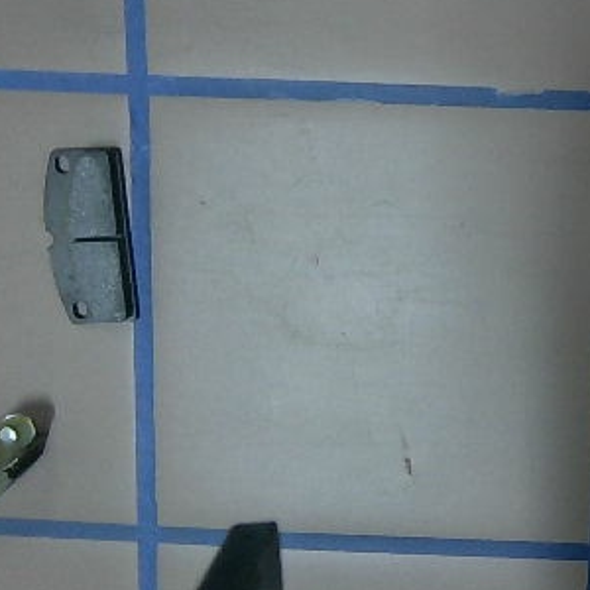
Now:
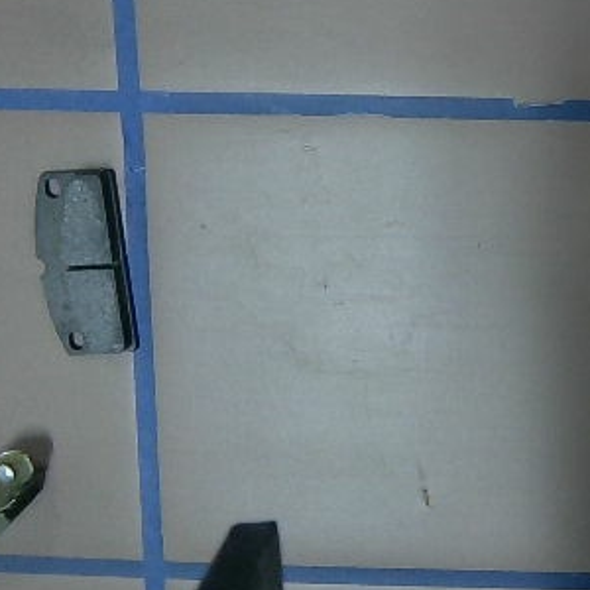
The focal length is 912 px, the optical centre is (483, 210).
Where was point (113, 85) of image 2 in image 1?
[121, 69]
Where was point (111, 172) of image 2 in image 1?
[117, 150]
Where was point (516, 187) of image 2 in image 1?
[498, 171]
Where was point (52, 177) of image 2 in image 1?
[61, 154]
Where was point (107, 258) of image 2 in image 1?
[111, 231]
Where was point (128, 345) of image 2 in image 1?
[129, 314]
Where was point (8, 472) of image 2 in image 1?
[12, 435]
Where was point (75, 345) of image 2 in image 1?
[79, 314]
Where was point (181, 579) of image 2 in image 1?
[174, 543]
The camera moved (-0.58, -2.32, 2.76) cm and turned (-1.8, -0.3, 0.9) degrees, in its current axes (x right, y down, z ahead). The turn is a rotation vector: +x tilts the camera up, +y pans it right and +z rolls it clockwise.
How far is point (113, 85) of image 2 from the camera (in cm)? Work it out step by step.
Match in image 1: (121, 69)
Lens distortion: small
With the camera's turn undone = (121, 69) rotated by (1.8, 0.3, -0.9) degrees = (122, 46)
Shift in y = 46 - 85 = -39 px
Pixels from centre = 46 - 210 = -164 px
Depth = (focal length × move down - pixels from centre × move ahead) / shift = (912 × (-2.32) - (-164) × 2.76) / (-39) = (-2115.84 - (-452.64)) / (-39) = -1663.2 / (-39) = 42.6 cm
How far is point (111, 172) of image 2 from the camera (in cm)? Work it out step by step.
Match in image 1: (117, 150)
Lens distortion: small
With the camera's turn undone = (117, 150) rotated by (1.8, 0.3, -0.9) degrees = (121, 127)
Shift in y = 127 - 172 = -45 px
Pixels from centre = 127 - 210 = -83 px
Depth = (focal length × move down - pixels from centre × move ahead) / shift = (912 × (-2.32) - (-83) × 2.76) / (-45) = (-2115.84 - (-229.08)) / (-45) = -1886.76 / (-45) = 41.9 cm
